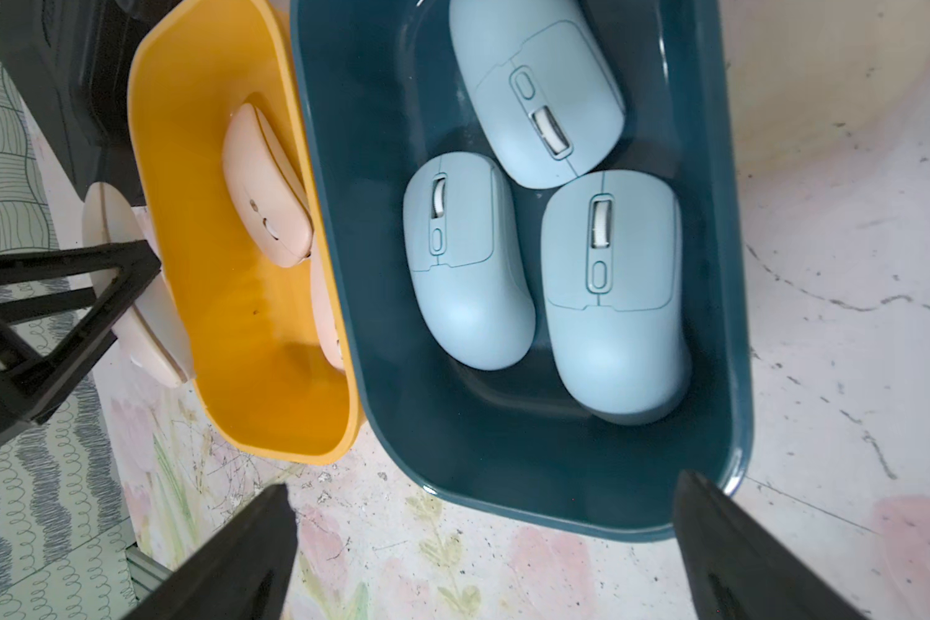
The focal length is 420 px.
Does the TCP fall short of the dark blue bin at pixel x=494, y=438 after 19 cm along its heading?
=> No.
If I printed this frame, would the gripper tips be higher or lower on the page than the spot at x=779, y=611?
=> In the frame, the gripper tips appear higher than the spot at x=779, y=611.
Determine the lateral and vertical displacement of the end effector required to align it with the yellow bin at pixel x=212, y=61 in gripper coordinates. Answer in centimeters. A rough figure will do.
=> To center the yellow bin at pixel x=212, y=61 on the tool axis, the gripper moves 17 cm to the left and 8 cm up.
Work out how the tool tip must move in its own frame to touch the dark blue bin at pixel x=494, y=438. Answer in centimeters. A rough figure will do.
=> Move 1 cm to the right, 8 cm down and 9 cm forward.
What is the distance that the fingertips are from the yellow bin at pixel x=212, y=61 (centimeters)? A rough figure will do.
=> The gap is 29 cm.
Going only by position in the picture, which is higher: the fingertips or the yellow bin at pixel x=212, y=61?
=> The yellow bin at pixel x=212, y=61 is higher in the picture.
